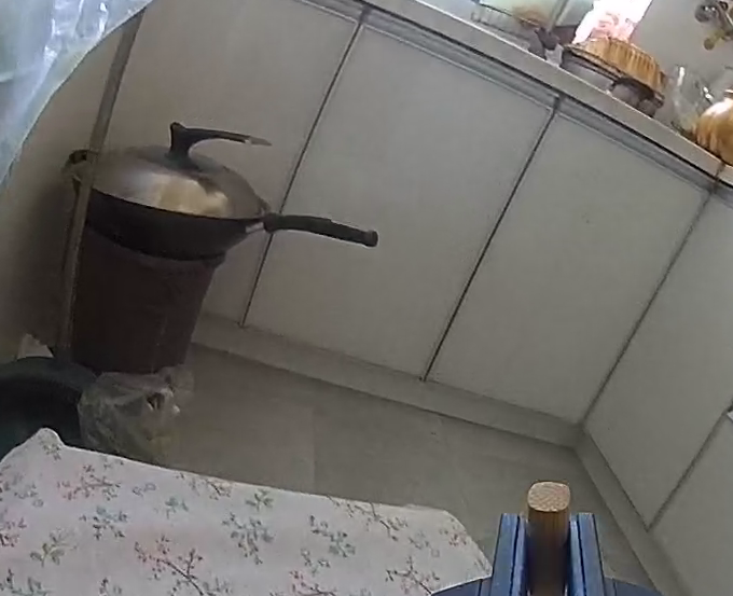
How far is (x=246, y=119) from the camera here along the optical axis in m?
1.17

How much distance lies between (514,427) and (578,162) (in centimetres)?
62.7

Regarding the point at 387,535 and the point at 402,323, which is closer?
the point at 387,535

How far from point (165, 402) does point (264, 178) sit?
51.4 cm

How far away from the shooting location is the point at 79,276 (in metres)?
1.02

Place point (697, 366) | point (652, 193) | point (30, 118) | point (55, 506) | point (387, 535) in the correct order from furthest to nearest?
point (652, 193) → point (697, 366) → point (387, 535) → point (55, 506) → point (30, 118)

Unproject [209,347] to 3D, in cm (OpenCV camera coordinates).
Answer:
(-32.8, 9.4, 135.1)

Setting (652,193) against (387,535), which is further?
(652,193)

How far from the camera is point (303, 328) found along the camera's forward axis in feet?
4.43

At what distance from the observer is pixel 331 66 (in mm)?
1142

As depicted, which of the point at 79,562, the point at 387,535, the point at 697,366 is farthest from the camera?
the point at 697,366

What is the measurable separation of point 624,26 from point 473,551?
1558 millimetres

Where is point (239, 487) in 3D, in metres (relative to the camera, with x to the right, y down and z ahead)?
(-0.126, 0.174, 0.610)

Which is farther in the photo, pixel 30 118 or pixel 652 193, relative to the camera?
pixel 652 193

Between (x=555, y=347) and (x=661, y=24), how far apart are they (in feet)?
3.30

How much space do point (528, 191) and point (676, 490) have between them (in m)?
0.64

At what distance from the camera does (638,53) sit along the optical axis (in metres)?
1.34

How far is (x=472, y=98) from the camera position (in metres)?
1.18

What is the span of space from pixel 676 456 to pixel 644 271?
418 millimetres

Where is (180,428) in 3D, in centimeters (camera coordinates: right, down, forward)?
(-32.9, 21.2, 110.8)

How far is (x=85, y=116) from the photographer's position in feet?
3.47

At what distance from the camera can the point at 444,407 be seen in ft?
4.77

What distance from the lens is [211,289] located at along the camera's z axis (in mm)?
1295
